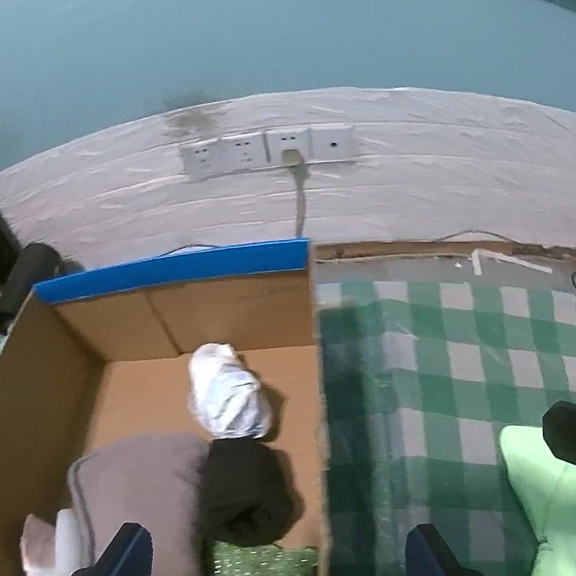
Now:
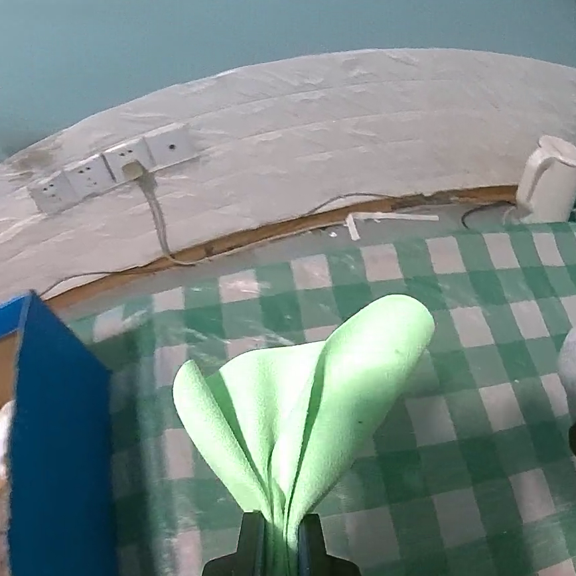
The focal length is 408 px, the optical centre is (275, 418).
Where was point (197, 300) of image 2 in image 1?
[420, 298]
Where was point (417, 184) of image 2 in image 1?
[539, 235]
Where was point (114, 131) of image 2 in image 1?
[282, 115]
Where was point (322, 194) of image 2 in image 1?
[456, 225]
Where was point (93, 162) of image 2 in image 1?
[253, 139]
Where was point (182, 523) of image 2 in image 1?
[415, 498]
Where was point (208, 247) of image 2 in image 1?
[340, 249]
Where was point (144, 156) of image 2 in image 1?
[305, 147]
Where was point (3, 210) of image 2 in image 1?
[147, 162]
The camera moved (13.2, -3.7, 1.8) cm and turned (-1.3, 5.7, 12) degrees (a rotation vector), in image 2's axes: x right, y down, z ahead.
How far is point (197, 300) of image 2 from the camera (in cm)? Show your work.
Match in image 1: (420, 298)
Lens distortion: too large to triangulate
Depth ≈ 31.8 cm
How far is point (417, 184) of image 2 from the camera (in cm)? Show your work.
Match in image 1: (539, 235)
Lens distortion: too large to triangulate
Depth ≈ 81.2 cm
